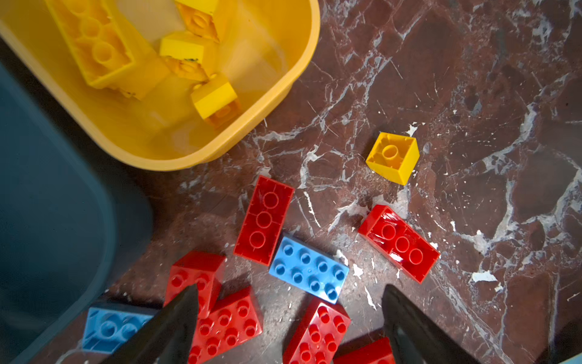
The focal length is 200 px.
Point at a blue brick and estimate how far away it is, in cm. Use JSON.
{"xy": [306, 268], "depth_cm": 17.3}
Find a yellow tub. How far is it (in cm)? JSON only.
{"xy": [154, 133], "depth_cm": 17.3}
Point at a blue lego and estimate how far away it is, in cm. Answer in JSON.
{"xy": [114, 320], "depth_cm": 16.6}
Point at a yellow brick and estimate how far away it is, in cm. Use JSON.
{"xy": [393, 158], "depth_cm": 17.9}
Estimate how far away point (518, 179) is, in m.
0.215
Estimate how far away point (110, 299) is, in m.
0.176
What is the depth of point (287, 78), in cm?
12.9
